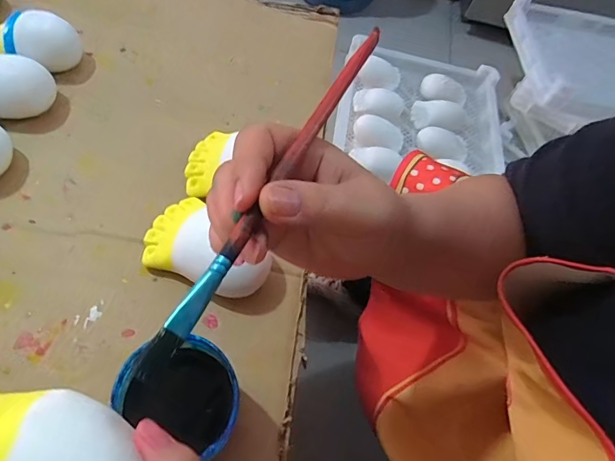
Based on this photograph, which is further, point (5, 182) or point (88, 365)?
point (5, 182)

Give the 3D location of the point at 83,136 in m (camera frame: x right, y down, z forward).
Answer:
(-0.260, -0.109, 0.449)

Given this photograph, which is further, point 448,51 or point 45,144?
point 448,51

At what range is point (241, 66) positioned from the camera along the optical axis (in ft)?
1.78

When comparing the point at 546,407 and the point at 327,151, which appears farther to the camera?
the point at 546,407

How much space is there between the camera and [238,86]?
52.2 centimetres

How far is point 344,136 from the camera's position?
39.75 inches

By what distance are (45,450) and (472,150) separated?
1.07 meters

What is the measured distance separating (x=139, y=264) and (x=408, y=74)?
98.8 centimetres

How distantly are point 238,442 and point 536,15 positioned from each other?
127.7 cm

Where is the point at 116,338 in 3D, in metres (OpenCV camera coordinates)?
(-0.168, 0.095, 0.352)

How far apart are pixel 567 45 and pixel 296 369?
1.19 m

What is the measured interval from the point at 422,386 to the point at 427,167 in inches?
8.49

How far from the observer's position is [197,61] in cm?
52.8

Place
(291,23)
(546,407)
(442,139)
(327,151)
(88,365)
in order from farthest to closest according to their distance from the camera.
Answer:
(442,139) → (291,23) → (88,365) → (546,407) → (327,151)

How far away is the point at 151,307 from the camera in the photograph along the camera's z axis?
369mm

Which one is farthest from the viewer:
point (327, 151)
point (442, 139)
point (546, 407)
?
point (442, 139)

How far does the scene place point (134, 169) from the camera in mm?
438

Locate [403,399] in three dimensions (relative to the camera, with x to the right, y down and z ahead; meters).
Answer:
(0.090, 0.163, 0.426)

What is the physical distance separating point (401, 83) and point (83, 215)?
3.241ft

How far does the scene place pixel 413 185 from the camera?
1.438 ft

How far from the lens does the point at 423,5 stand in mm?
1465

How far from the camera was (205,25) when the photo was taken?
21.79 inches
